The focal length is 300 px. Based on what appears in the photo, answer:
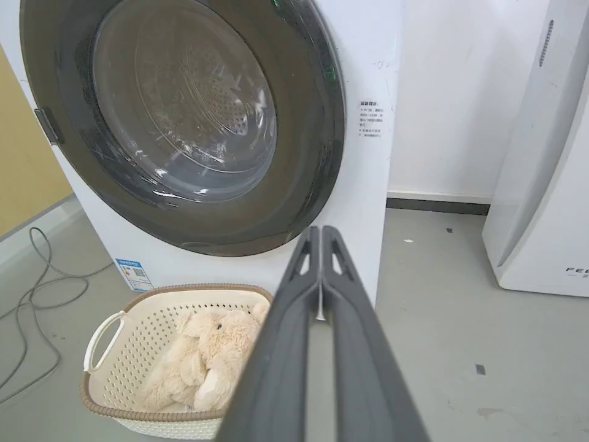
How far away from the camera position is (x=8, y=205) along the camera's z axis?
1.01 m

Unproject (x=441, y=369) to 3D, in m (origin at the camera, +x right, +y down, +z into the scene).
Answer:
(0.292, 0.296, 0.580)

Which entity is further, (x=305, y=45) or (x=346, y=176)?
(x=346, y=176)

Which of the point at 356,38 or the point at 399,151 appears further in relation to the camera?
the point at 399,151

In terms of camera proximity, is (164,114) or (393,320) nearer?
(164,114)

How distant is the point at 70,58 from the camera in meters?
0.45

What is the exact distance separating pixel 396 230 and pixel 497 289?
32.4 centimetres

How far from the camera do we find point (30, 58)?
43.6 centimetres

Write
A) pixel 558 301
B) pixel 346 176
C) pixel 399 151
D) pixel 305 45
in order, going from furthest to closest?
pixel 399 151
pixel 558 301
pixel 346 176
pixel 305 45

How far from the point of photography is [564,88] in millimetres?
459

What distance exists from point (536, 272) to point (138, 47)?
0.88 meters

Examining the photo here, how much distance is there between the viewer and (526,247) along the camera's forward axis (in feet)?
2.00

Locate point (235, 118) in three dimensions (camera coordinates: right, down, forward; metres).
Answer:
(-0.092, -0.162, 0.483)

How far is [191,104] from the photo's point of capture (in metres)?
0.49

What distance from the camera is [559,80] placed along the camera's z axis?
18.55 inches

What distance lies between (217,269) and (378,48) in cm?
50.3

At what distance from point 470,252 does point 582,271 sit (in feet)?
0.86

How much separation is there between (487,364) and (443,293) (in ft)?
0.62

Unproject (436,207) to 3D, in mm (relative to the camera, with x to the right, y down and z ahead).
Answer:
(476, -47, 979)

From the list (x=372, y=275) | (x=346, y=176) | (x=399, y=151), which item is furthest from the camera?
(x=399, y=151)

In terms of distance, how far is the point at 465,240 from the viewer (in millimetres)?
872

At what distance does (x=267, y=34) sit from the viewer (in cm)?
33.1

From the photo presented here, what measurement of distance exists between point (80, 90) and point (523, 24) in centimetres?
92.2
